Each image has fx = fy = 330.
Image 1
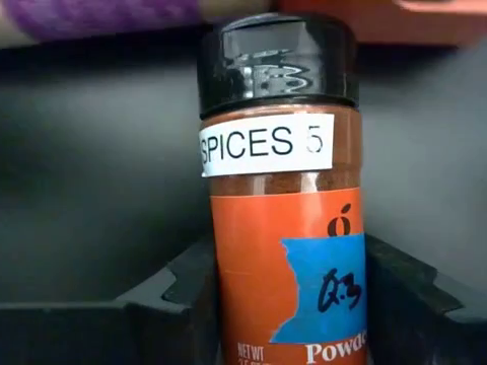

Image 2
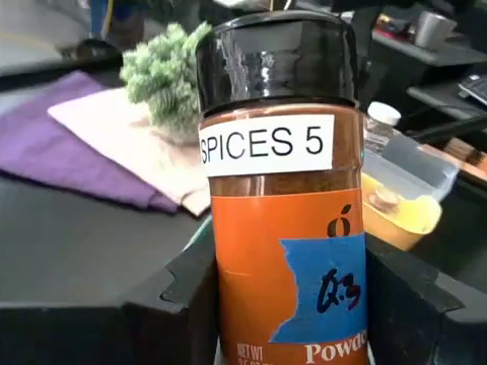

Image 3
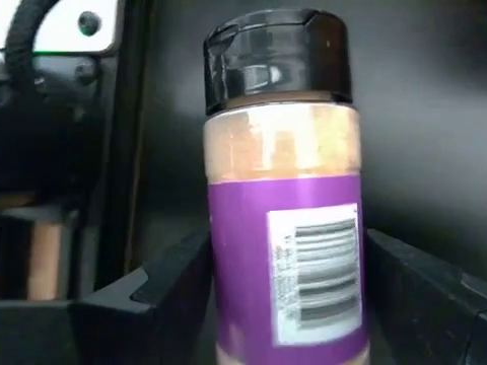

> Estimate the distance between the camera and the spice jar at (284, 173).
8.3 cm.
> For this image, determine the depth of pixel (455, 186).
11.2 cm.
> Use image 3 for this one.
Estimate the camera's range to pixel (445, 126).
11.2 cm.
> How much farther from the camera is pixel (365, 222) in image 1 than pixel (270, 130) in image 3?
3.9 cm.
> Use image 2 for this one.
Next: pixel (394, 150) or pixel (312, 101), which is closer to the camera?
Pixel (312, 101).
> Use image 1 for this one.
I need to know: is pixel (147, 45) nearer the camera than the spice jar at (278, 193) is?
No.
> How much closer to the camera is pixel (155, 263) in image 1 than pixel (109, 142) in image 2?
28.5 cm.
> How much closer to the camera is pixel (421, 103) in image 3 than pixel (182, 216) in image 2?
23.8 cm.
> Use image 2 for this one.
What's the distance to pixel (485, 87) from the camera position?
89.7 cm.
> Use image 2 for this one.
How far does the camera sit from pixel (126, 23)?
281.4 cm.
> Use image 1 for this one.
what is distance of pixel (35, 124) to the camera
12.0 cm.
